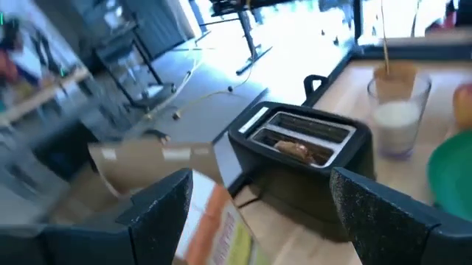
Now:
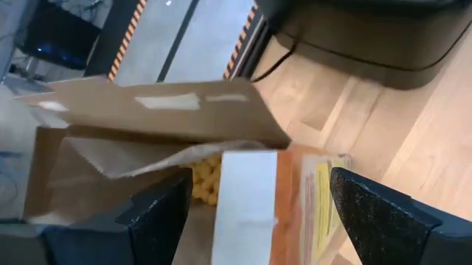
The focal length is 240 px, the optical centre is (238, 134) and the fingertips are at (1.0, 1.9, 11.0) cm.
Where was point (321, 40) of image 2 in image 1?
[277, 192]
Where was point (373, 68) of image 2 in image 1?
[315, 221]
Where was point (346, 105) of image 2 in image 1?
[292, 250]
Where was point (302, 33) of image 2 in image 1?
[266, 186]
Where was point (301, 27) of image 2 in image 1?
[265, 182]
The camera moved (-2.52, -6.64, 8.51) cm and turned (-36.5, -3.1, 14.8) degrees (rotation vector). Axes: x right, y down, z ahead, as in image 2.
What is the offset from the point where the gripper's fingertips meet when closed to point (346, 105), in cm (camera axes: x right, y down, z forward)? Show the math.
Same point in image 1: (292, 250)
Lens distortion: small
Without the rotation = (292, 250) rotated by (36.5, 3.1, -14.8) degrees = (309, 72)
Disparity in x = 309 - 346 = -37 px
Pixels from centre = 309 - 238 = 71 px
Depth = (focal length * move right - pixels from centre * move ahead) / disparity = (240 * (-2.52) - 71 * 8.51) / (-37) = (-604.8 - 604.21) / (-37) = -1209.01 / (-37) = 32.7 cm
Right of the camera: about 15.0 cm
Down from the camera: about -4.0 cm
Offset = (right, down, depth) - fingertips = (15.0, -4.0, 32.7) - (1.0, 1.9, 11.0) = (14.0, -5.9, 21.7) cm
Between the fingers? no
